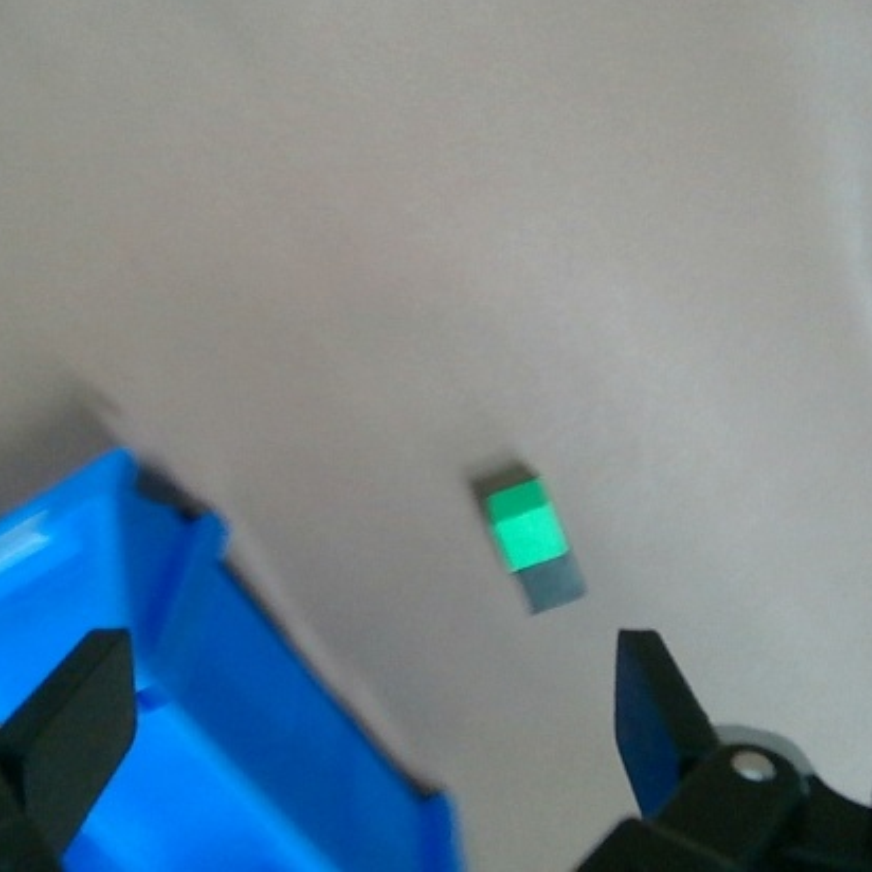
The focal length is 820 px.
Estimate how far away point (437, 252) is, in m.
0.45
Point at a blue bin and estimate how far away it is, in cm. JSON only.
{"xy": [248, 775], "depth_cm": 36.6}
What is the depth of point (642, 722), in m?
0.13
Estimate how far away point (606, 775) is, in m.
0.59
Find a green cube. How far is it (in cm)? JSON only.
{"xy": [521, 517], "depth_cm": 49.6}
